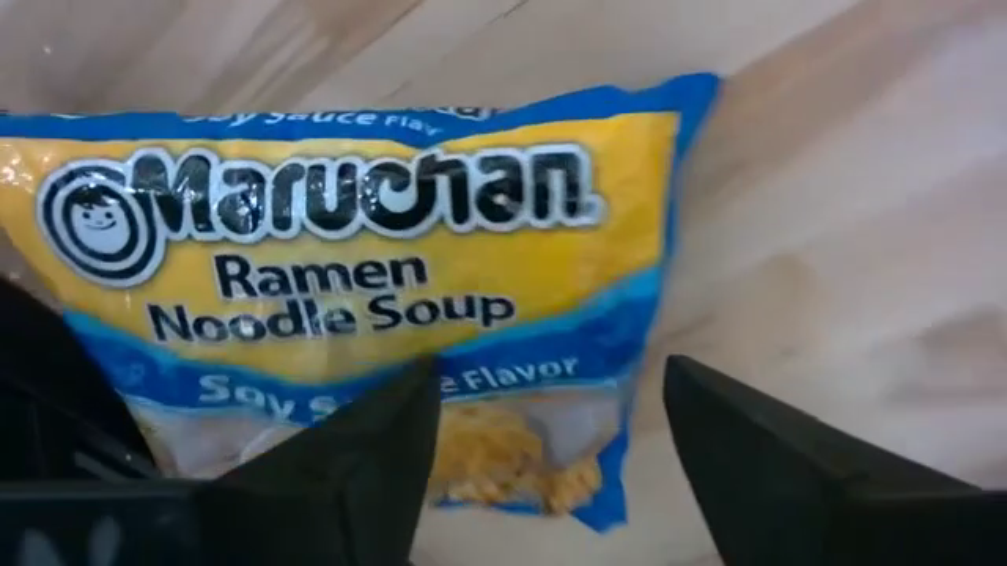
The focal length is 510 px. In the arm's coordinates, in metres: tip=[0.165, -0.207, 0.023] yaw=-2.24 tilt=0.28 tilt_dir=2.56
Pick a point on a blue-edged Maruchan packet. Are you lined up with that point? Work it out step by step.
Blue-edged Maruchan packet: at (362, 236)
Where the gripper would land: (542, 280)
Error right in the picture ≈ -0.033 m
Error up in the picture ≈ 0.037 m
Picture right, in the arm's axes = (cos(yaw), sin(yaw)) = (cos(-2.24), sin(-2.24)) = (-0.620, -0.784)
Picture up, in the arm's axes = (-sin(yaw), cos(yaw)) = (0.784, -0.620)
Move = error right × picture right + error up × picture up = -0.033 × (-0.620, -0.784) + 0.037 × (0.784, -0.620) = (0.049, 0.003) m
New position = tip + move = (0.165, -0.207) + (0.049, 0.003) = (0.214, -0.204) m
Length of the move = √(0.049² + 0.003²) = 0.049 m
Lined up (within 0.02 m)? 0.049 ≥ 0.02, so no
